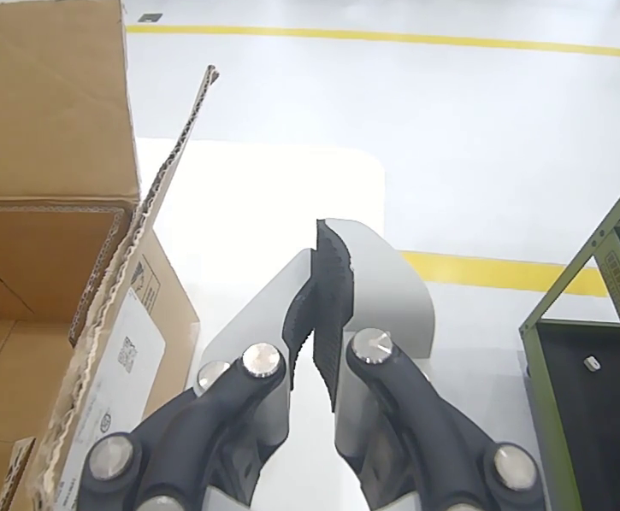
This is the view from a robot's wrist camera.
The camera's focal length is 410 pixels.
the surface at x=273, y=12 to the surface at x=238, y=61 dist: 57.1 cm
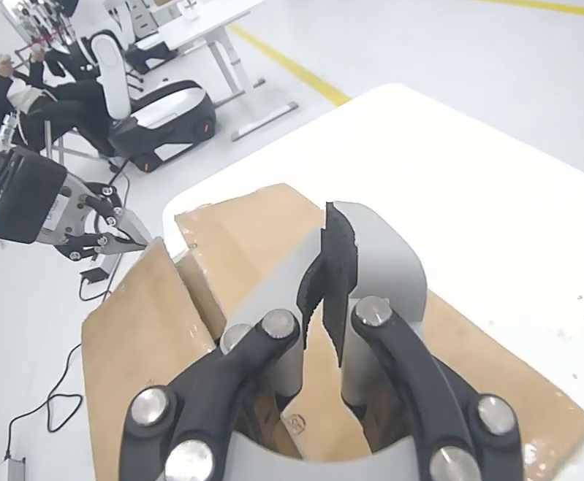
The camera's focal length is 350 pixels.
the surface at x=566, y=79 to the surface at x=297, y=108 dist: 142.7 cm
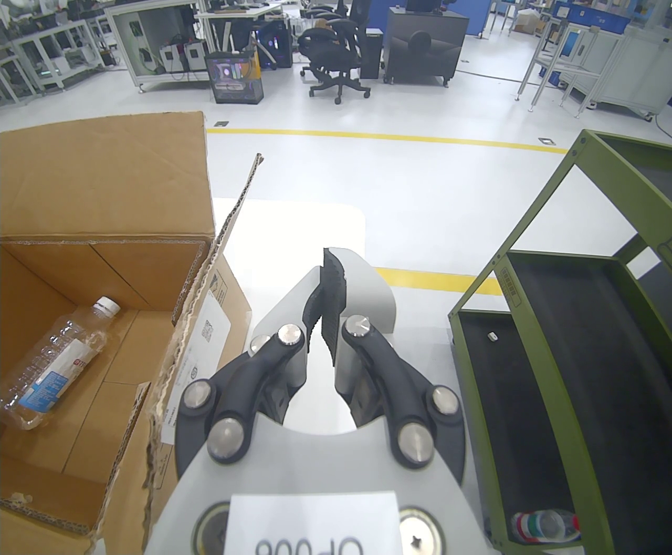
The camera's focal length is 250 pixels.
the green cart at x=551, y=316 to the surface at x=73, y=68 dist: 601.4 cm
